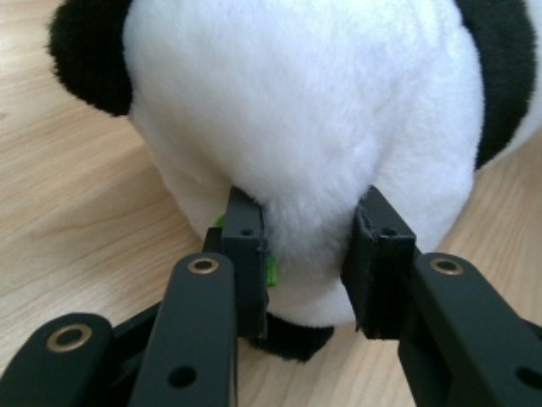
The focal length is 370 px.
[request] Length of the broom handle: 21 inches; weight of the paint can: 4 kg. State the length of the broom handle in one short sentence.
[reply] The broom handle is 21 inches long.
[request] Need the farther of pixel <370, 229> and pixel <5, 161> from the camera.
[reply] Probably pixel <5, 161>.
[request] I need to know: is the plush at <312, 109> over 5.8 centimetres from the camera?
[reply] yes
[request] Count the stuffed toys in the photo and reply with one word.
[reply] One
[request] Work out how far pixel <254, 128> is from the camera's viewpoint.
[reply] Depth: 9.0 centimetres.
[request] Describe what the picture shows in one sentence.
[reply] A black gripper with two jaws is closing around part of a black and white plush toy on a light wood-grain surface.
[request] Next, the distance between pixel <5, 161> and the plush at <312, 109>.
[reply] Approximately 12.9 centimetres.
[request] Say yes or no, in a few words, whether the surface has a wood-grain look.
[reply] Yes, it has wood grain.
